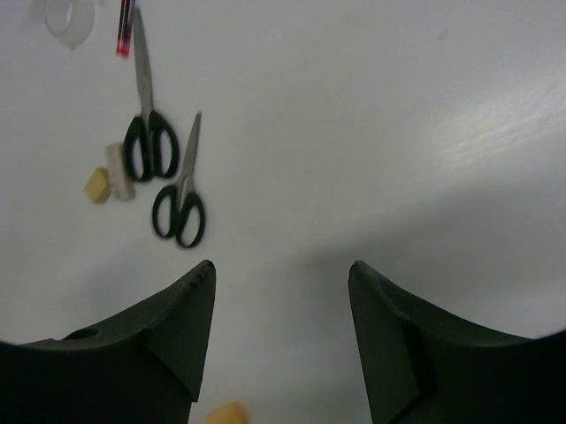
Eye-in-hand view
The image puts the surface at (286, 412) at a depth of 27cm.
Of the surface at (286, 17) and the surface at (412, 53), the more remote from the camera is the surface at (286, 17).
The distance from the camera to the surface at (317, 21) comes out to 23cm.
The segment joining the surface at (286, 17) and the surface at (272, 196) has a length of 13cm.
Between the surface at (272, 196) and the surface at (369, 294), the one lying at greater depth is the surface at (272, 196).
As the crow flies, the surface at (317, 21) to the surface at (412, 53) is 7cm.
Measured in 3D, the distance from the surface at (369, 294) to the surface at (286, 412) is 21cm.
